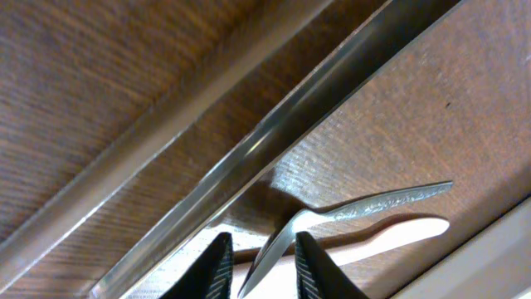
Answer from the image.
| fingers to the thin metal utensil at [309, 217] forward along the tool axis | 2 centimetres. |
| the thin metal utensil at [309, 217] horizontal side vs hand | Right. |
